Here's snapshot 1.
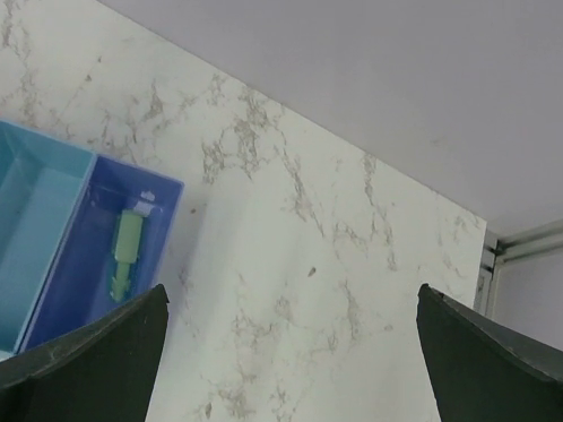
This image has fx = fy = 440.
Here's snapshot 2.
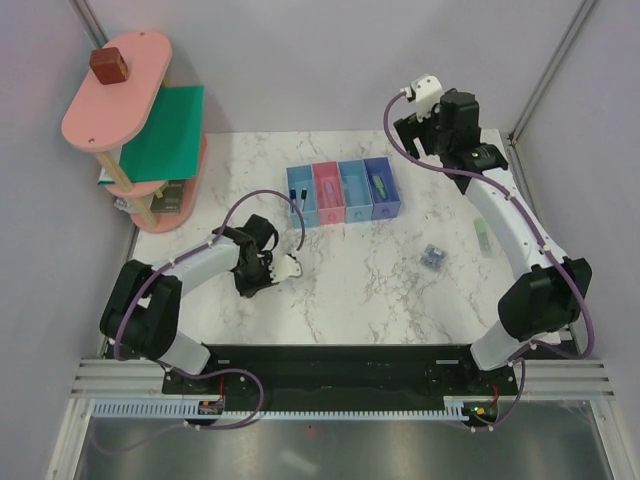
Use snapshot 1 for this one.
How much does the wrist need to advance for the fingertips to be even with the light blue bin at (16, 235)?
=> 16.7 cm ahead.
